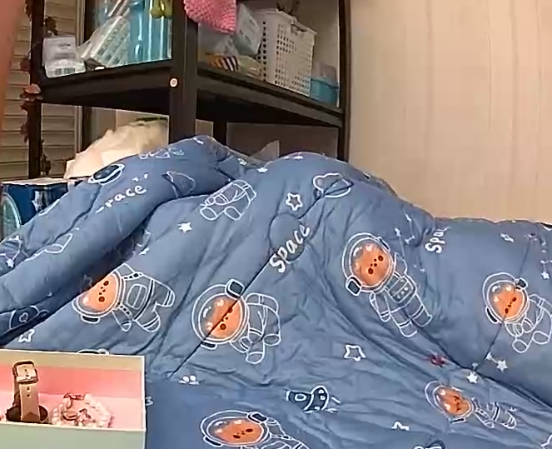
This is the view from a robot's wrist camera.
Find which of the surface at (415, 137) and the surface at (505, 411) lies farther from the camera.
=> That would be the surface at (415, 137).
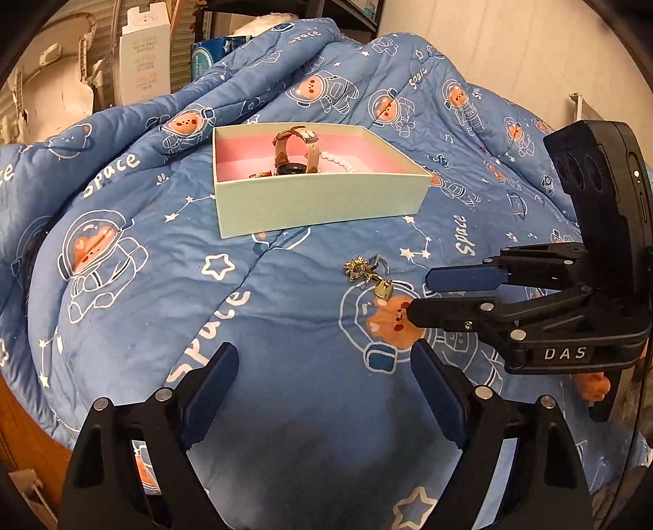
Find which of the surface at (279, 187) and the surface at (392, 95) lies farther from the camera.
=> That would be the surface at (392, 95).
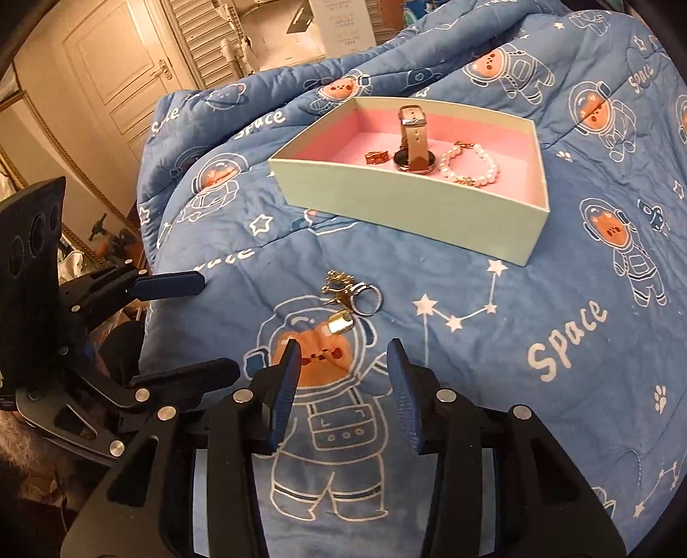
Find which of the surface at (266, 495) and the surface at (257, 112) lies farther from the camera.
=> That would be the surface at (257, 112).
